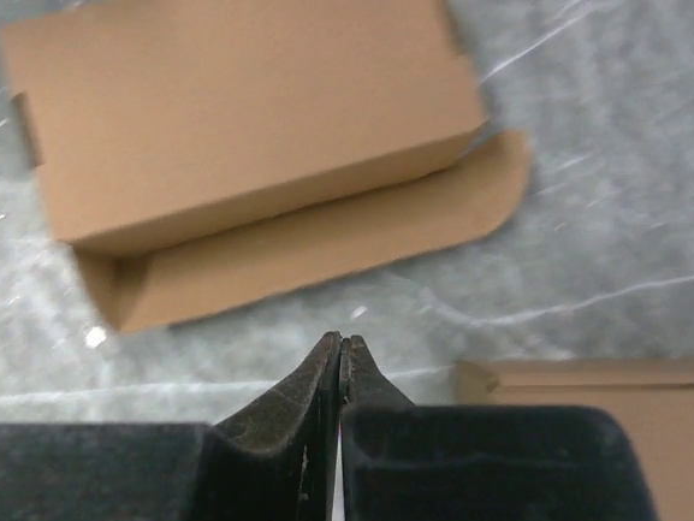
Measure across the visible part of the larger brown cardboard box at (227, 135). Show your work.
Physical size ≈ 17.8 cm
Edge pixels: (41, 188), (472, 66)
Apparent size = √((472 − 41)² + (188 − 66)²) = 448 px
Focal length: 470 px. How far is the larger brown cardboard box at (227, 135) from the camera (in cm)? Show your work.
Depth = focal length × physical size ÷ apparent size = 470 × 17.8 ÷ 448 = 18.7 cm
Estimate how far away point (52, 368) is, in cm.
23.1
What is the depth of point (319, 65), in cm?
19.2
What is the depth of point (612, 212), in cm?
25.4
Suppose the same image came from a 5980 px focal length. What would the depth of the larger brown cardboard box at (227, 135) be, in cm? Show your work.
Depth = focal length × physical size ÷ apparent size = 5980 × 17.8 ÷ 448 = 237.6 cm
